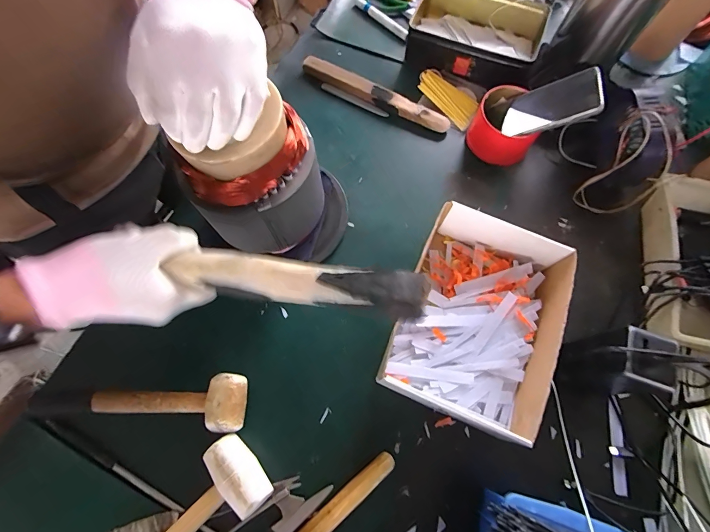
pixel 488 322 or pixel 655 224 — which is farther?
pixel 655 224

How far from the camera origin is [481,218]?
45.4cm

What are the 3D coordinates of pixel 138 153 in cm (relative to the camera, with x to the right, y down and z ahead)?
(-28.8, -15.0, 45.8)

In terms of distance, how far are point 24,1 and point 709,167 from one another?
79.6cm

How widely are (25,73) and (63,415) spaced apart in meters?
0.399

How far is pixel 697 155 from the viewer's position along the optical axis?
593 mm

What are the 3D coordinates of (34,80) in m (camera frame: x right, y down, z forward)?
(-0.200, -0.116, 0.216)

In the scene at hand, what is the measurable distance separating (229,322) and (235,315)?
1.2cm

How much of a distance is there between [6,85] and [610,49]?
2.680 ft

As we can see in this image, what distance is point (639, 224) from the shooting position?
541 millimetres

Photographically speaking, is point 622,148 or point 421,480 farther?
point 622,148

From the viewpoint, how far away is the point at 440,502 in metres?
0.405

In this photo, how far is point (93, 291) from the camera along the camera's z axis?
25.6 cm

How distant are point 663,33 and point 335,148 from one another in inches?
24.64

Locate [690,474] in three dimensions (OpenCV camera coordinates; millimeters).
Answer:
(378, 236, 390)

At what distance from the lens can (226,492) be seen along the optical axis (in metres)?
0.363

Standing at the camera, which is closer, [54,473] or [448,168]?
[54,473]

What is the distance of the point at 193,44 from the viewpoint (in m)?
0.250

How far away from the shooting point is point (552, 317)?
0.419m

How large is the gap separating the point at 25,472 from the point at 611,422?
0.718 m

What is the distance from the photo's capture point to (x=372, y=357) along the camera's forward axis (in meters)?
0.448
